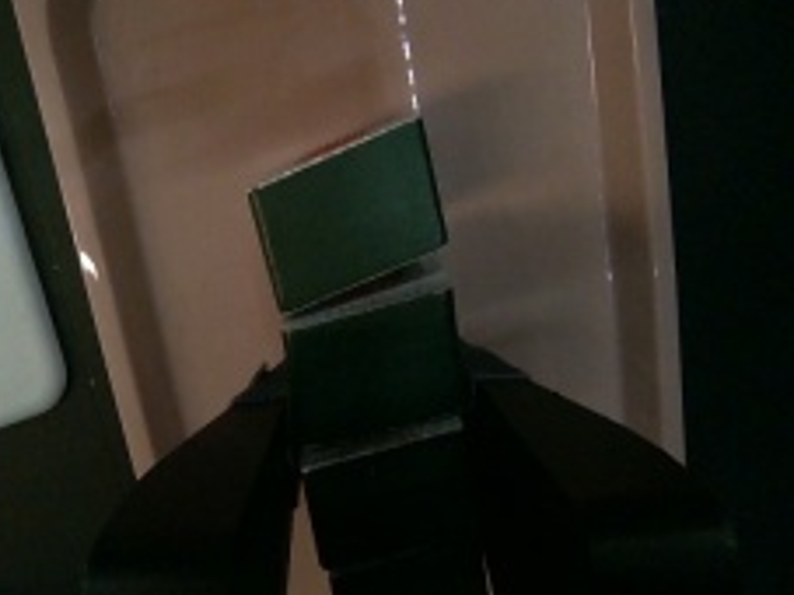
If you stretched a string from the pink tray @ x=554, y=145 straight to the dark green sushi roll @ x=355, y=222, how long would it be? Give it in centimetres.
7.2 cm
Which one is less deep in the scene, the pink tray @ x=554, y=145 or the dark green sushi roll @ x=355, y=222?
The dark green sushi roll
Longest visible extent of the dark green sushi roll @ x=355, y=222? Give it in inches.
1.3 in
